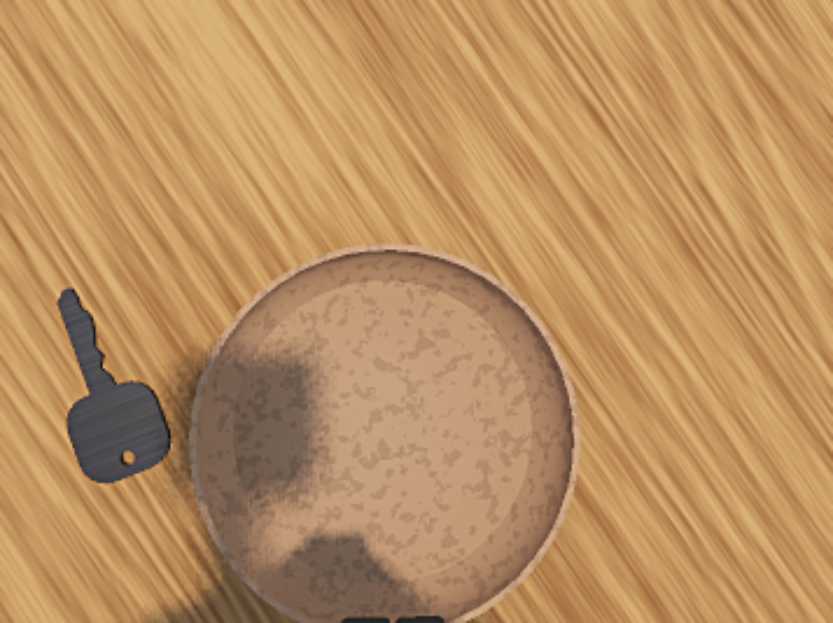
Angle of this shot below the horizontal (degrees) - 84°
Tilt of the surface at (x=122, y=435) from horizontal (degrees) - 0°
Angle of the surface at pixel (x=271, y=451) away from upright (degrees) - 90°
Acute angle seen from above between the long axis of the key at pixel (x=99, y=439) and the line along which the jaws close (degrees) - 70°
